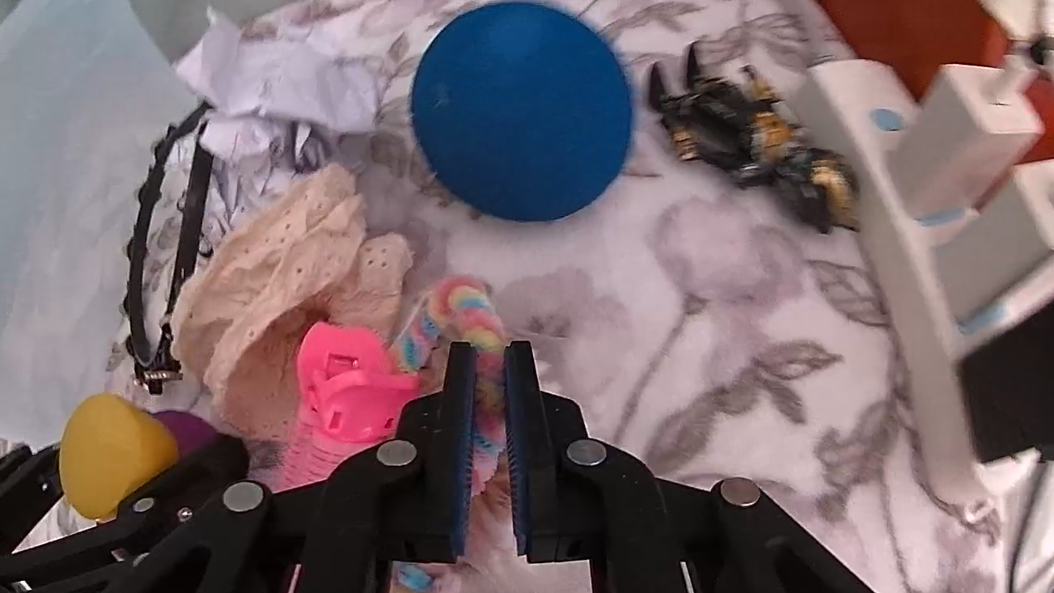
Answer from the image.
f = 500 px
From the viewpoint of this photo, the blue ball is 15 cm away.
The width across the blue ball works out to 8 cm.
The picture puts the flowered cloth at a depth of 16 cm.
